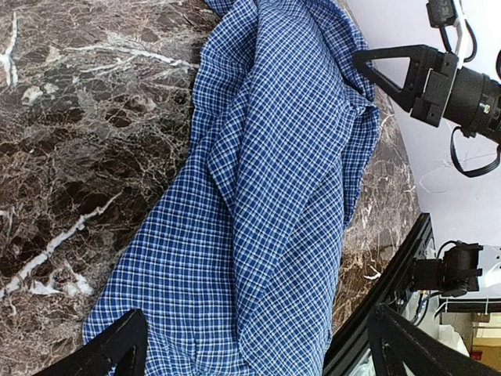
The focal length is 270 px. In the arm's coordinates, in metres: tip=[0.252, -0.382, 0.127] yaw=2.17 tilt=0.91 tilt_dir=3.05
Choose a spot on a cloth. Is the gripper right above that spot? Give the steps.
Cloth: pixel (228, 268)
Going straight down, the gripper lands at: (166, 297)
Error right in the image ~ 0.045 m
Error up in the image ~ 0.019 m
Image right, in the arm's axes = (cos(yaw), sin(yaw)) = (cos(2.17), sin(2.17)) = (-0.564, 0.826)
Image up, in the arm's axes = (-sin(yaw), cos(yaw)) = (-0.826, -0.564)
Move = error right * image right + error up * image up = 0.045 * (-0.564, 0.826) + 0.019 * (-0.826, -0.564) = (-0.041, 0.026) m
New position = tip + move = (0.252, -0.382) + (-0.041, 0.026) = (0.211, -0.356) m
Length of the move = sqrt((-0.041)**2 + 0.026**2) = 0.049 m
Lined up (within 0.02 m)? 0.049 >= 0.02, so no
